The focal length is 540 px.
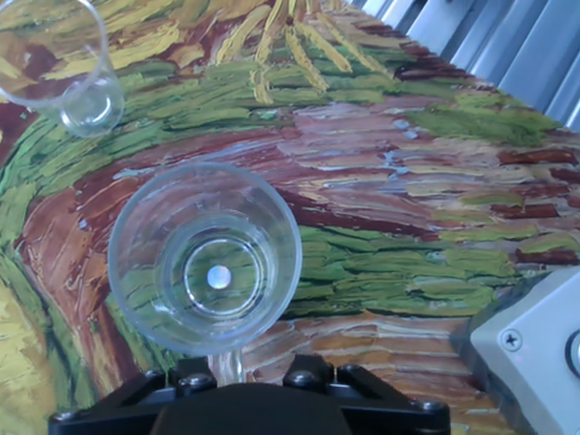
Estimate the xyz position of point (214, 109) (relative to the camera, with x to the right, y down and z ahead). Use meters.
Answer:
(-0.057, -0.081, 0.406)

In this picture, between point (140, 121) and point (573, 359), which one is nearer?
point (573, 359)

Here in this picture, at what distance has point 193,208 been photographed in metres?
0.33

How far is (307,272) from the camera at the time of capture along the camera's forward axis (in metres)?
0.38

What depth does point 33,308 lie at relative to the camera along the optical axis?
0.37 meters

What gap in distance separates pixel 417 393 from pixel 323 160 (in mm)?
173

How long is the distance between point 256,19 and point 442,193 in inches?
7.62

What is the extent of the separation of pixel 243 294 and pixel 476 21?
27.8cm

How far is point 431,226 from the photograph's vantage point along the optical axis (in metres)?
0.40

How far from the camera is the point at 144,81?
0.41 meters

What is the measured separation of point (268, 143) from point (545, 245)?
20.9 centimetres

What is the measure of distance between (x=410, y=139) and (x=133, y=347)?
0.25 meters

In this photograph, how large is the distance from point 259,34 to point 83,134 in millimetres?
153

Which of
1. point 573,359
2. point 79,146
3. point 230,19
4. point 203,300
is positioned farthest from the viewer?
point 230,19

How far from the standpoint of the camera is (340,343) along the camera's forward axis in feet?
1.23

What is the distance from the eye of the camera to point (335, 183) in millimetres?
399

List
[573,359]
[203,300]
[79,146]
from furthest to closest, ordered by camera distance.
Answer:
[79,146] → [203,300] → [573,359]

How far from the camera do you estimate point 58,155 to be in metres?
0.39

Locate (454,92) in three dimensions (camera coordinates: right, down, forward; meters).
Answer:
(0.123, -0.094, 0.418)

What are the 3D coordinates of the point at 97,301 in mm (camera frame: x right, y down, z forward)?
(-133, 58, 371)

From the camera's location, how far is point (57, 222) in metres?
0.38

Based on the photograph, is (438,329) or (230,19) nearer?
(438,329)
